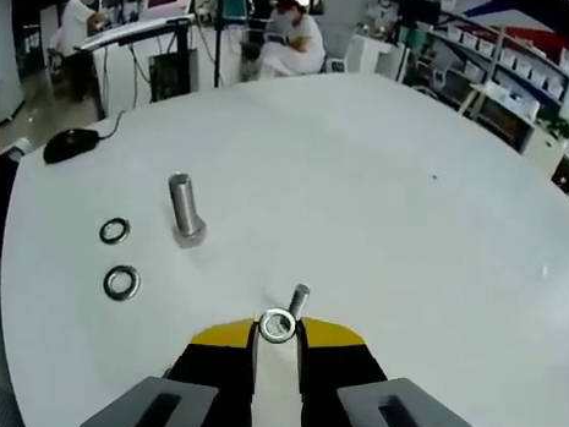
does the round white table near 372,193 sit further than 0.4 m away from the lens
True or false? false
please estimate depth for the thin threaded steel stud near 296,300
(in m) about 0.150 m
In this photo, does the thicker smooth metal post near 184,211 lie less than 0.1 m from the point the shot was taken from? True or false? false
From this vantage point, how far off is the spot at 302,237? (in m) about 0.251 m
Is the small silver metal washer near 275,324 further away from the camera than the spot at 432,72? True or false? false
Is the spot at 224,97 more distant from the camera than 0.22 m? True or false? true
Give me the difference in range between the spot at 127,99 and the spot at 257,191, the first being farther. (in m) about 1.252 m
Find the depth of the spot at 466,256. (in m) about 0.254 m
